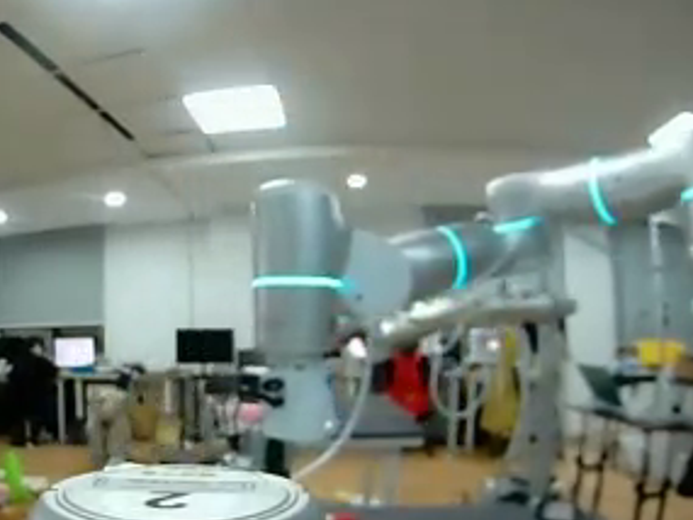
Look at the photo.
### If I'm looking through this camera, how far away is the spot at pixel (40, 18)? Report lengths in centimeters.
Approximately 200.5 cm.

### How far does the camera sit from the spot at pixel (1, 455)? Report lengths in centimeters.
It's about 356.6 cm away.

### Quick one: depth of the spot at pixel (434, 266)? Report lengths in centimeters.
74.5 cm or so.

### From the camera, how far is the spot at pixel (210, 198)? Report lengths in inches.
It's roughly 189.3 in from the lens.

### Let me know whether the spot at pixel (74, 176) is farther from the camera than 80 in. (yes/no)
yes

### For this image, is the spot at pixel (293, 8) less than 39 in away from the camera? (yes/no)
no

